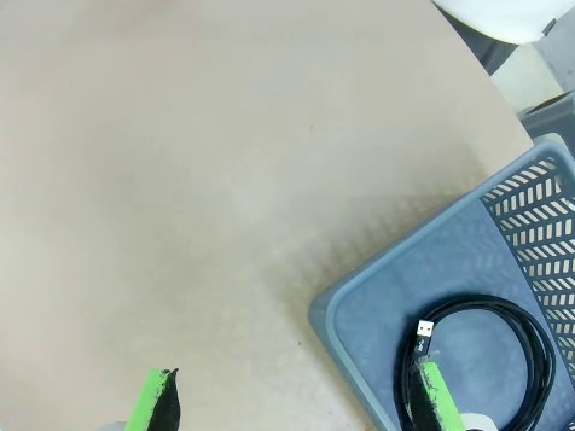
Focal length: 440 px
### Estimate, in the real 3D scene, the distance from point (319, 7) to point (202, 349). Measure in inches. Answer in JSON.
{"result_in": 13.4}

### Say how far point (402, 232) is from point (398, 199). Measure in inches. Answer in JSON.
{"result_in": 1.2}

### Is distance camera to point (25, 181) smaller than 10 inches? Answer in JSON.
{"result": false}

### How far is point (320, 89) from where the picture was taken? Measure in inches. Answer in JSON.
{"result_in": 15.4}

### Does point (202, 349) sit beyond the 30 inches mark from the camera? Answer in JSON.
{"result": false}

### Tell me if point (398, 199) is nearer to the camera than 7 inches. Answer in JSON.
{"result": false}

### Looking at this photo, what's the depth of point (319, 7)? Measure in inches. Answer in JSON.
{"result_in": 16.0}

